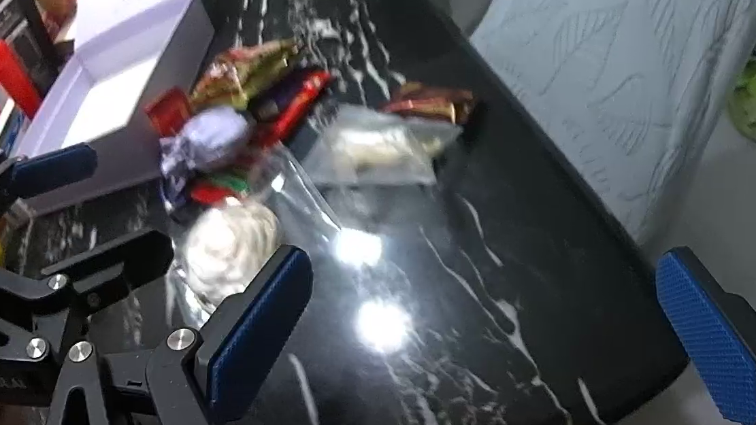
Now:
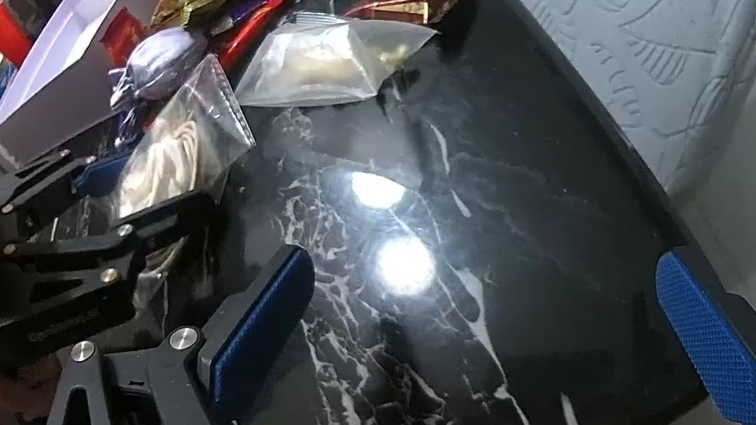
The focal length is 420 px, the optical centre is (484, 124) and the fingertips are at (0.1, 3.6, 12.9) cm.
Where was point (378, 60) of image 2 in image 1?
[420, 151]
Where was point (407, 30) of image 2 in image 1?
[440, 128]
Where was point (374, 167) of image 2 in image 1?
[424, 232]
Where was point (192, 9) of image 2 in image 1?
[247, 96]
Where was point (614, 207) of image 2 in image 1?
[603, 255]
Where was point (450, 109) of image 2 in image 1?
[477, 188]
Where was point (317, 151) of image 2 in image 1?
[373, 220]
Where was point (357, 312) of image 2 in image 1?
[425, 337]
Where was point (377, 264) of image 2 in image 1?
[436, 302]
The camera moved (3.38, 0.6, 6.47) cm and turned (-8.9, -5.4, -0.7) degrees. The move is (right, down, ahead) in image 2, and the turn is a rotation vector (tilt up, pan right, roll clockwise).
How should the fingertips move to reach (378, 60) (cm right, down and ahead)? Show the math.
Same point in image 1: (420, 151)
Lens distortion: small
Corrected for the turn = (420, 151) rotated by (8.9, 5.4, 0.7) degrees = (460, 85)
Shift in x = 460 - 378 = 82 px
Pixels from centre = 460 - 484 = -24 px
Depth = (focal length * move right - pixels from centre * move ahead) / shift = (420 * 3.38 - (-24) * 6.47) / 82 = (1419.6 - (-155.28)) / 82 = 1574.88 / 82 = 19.2 cm
Right of the camera ~ -5.1 cm
Down from the camera ~ -3.1 cm
Offset = (right, down, depth) - fingertips = (-5.1, -3.1, 19.2) - (0.1, 3.6, 12.9) = (-5.2, -6.7, 6.3) cm
Between the fingers? no
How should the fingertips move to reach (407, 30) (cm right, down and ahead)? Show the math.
Same point in image 1: (440, 128)
Lens distortion: small
Corrected for the turn = (440, 128) rotated by (8.9, 5.4, 0.7) degrees = (480, 62)
Shift in x = 480 - 407 = 73 px
Pixels from centre = 480 - 484 = -4 px
Depth = (focal length * move right - pixels from centre * move ahead) / shift = (420 * 3.38 - (-4) * 6.47) / 73 = (1419.6 - (-25.88)) / 73 = 1445.48 / 73 = 19.8 cm
Right of the camera ~ -3.8 cm
Down from the camera ~ -4.6 cm
Offset = (right, down, depth) - fingertips = (-3.8, -4.6, 19.8) - (0.1, 3.6, 12.9) = (-3.9, -8.2, 6.9) cm
Between the fingers? no
